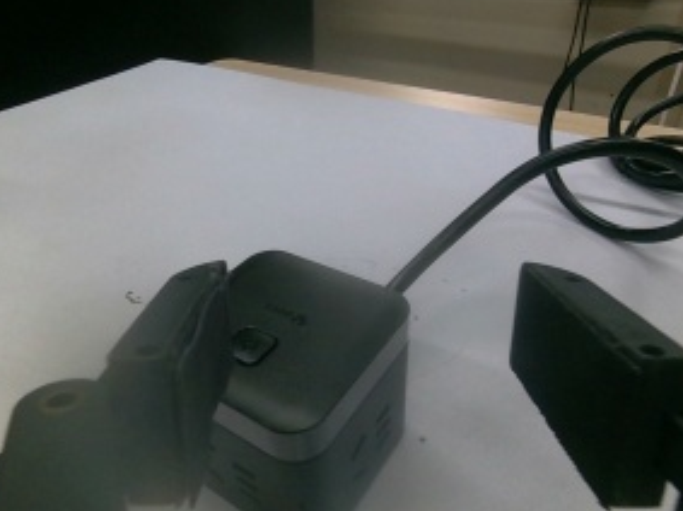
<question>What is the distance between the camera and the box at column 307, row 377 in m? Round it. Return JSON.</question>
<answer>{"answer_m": 0.13}</answer>
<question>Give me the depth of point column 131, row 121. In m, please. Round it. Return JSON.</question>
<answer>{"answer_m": 0.46}</answer>
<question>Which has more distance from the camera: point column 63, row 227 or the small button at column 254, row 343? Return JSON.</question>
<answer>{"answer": "point column 63, row 227"}</answer>
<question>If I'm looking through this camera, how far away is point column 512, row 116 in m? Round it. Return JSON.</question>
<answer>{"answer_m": 0.46}</answer>
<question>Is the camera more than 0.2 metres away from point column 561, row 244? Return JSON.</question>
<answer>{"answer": true}</answer>
